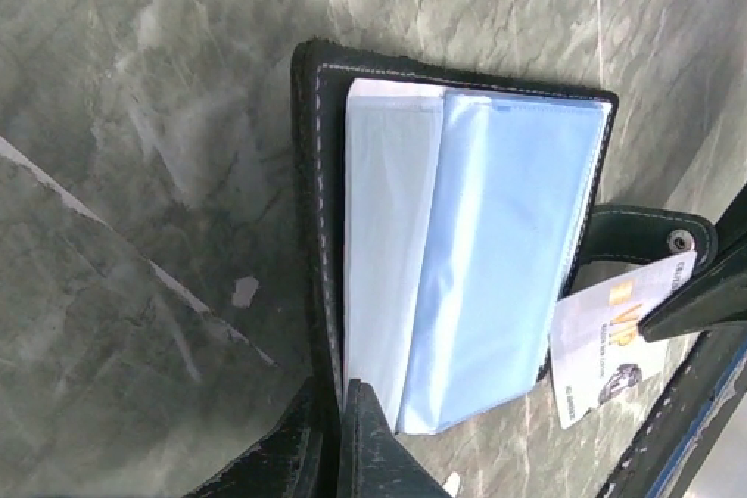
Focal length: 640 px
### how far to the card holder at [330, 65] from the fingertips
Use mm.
72 millimetres

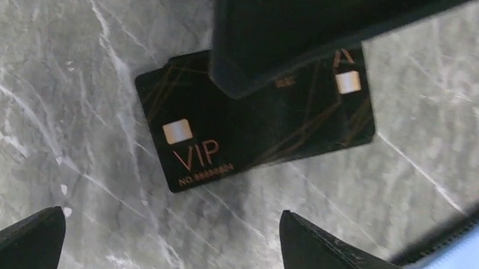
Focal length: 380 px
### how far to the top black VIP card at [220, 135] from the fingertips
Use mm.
45 millimetres

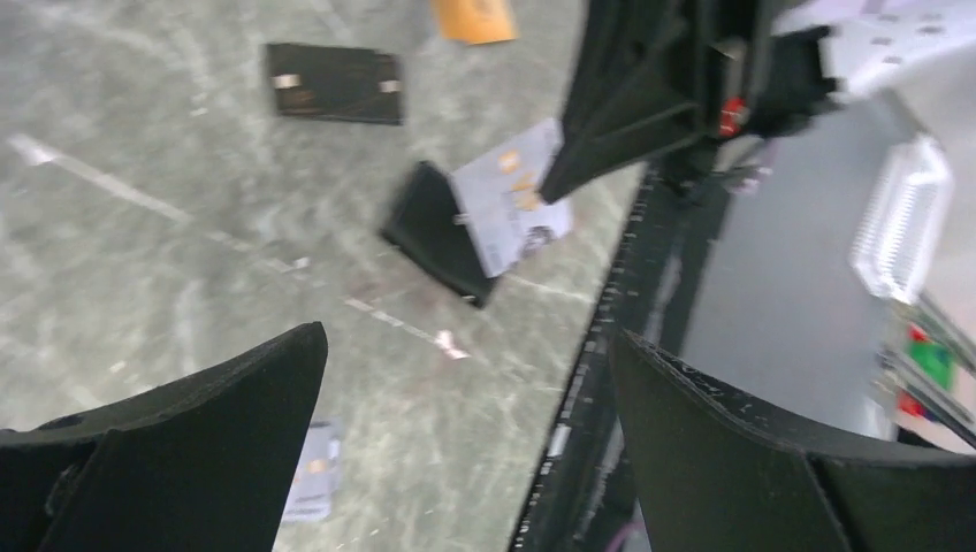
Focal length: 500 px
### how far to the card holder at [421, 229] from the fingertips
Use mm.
252 millimetres

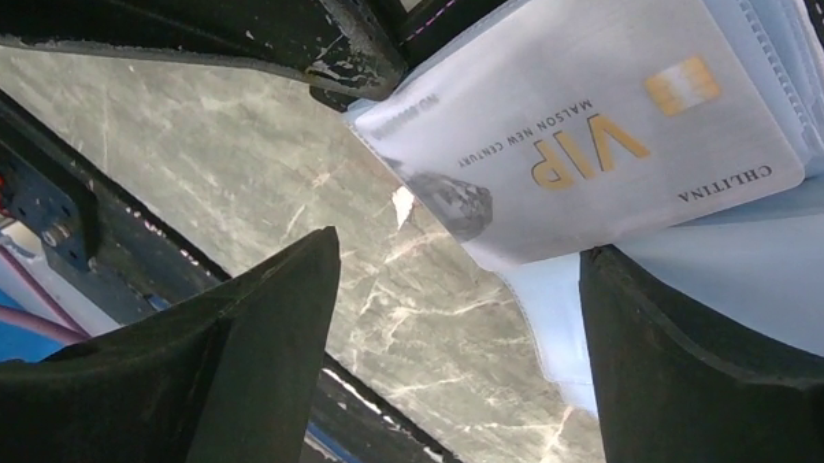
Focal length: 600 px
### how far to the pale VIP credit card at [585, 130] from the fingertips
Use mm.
52 millimetres

